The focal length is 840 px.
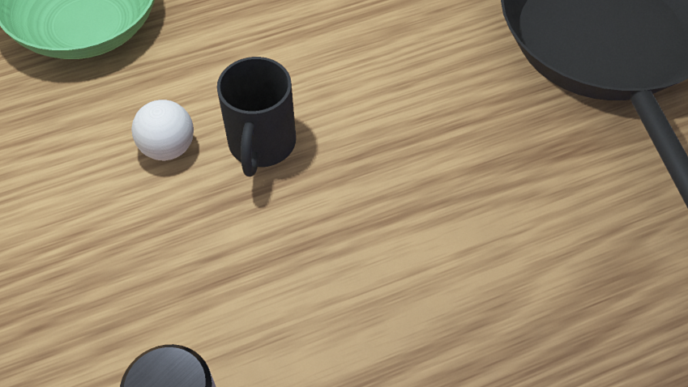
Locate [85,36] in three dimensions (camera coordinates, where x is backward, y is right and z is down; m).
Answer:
(-0.941, -0.290, -0.177)

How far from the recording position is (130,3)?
37.88 inches

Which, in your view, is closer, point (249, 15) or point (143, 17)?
point (143, 17)

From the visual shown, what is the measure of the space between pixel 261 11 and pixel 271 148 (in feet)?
0.716

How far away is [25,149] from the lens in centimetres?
86.2

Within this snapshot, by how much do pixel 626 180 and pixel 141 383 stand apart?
20.15 inches

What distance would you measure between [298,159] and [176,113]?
13.0 centimetres

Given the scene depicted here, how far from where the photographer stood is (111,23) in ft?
3.121

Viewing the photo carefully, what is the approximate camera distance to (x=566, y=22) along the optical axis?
37.42 inches

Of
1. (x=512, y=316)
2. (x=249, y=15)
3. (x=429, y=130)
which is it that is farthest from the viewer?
(x=249, y=15)

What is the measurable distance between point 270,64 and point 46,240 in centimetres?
27.2

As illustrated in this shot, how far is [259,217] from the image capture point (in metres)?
0.817

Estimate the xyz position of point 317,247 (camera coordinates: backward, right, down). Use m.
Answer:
(-0.798, -0.025, 0.051)

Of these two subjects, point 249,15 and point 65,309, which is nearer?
point 65,309

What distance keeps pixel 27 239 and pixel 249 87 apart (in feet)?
0.854

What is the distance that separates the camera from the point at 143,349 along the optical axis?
74.3 centimetres

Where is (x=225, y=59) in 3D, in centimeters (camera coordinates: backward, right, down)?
(-92.7, -13.1, -14.8)

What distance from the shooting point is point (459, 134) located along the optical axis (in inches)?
34.25

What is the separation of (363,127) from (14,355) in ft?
1.308

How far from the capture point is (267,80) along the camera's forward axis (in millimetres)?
837

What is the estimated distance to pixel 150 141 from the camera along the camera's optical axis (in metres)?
0.810

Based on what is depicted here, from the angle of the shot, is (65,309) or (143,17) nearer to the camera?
(65,309)

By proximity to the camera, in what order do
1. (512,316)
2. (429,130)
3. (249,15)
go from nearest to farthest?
1. (512,316)
2. (429,130)
3. (249,15)
